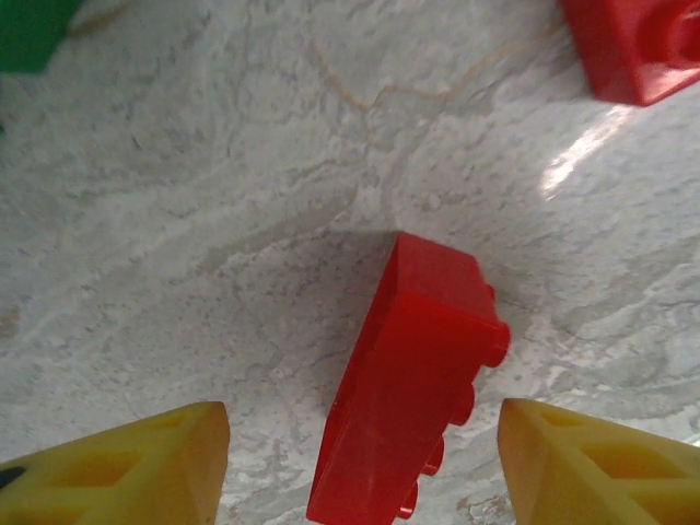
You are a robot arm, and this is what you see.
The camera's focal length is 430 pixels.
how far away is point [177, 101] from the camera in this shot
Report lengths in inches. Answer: 3.7
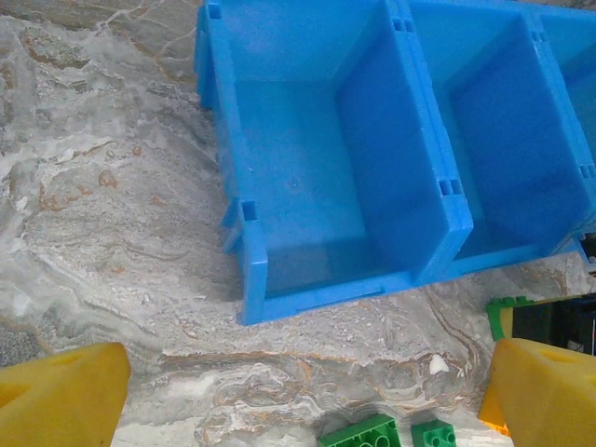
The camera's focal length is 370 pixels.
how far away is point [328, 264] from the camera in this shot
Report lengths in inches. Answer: 13.3
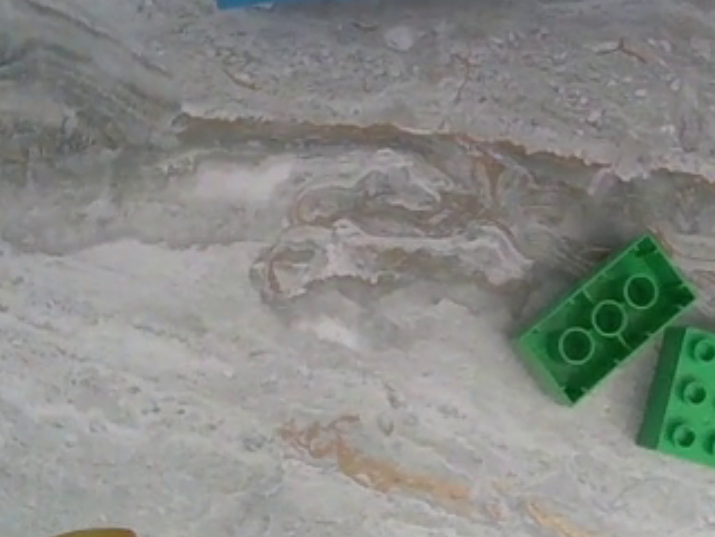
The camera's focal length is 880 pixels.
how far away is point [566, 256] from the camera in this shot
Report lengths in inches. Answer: 13.2
